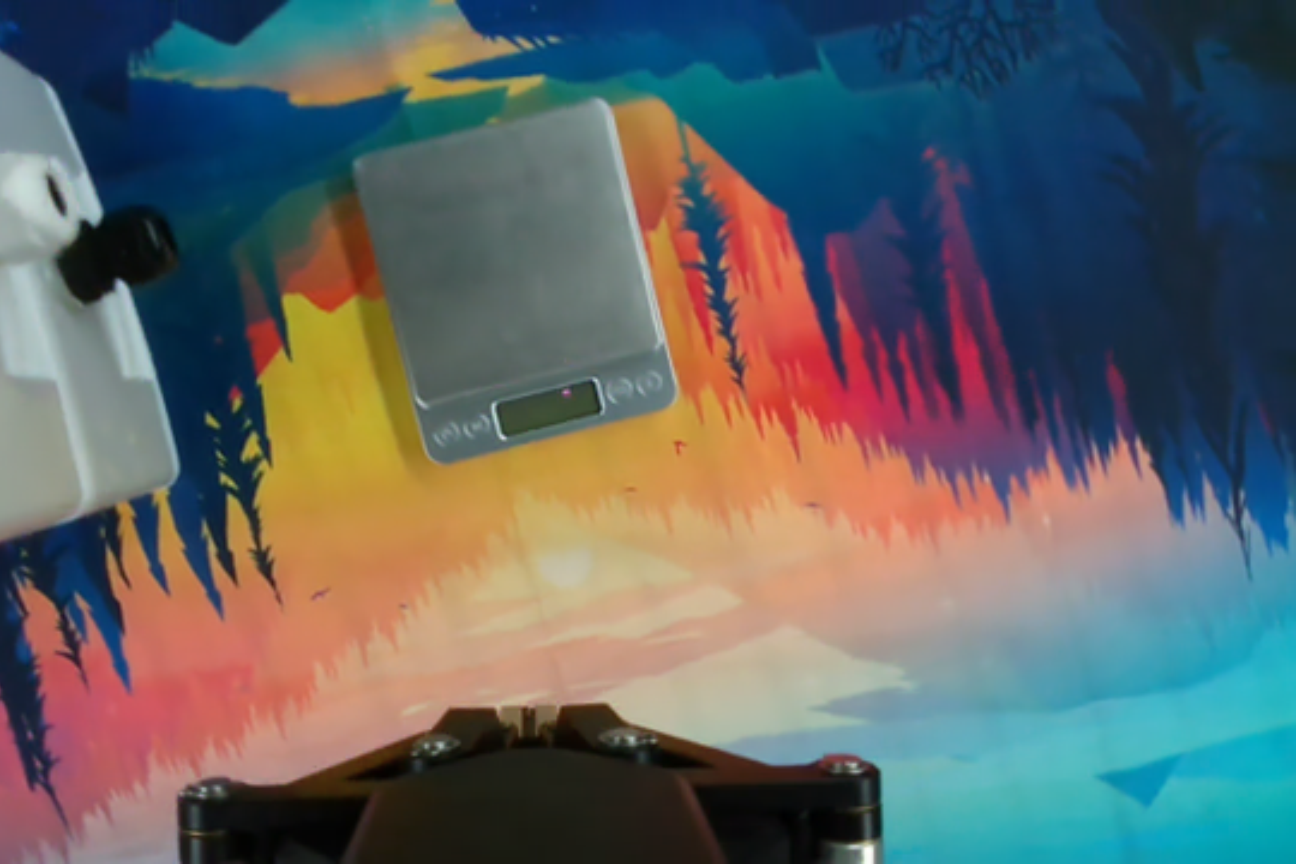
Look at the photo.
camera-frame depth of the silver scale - 0.393 meters.
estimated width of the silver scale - 0.095 meters.
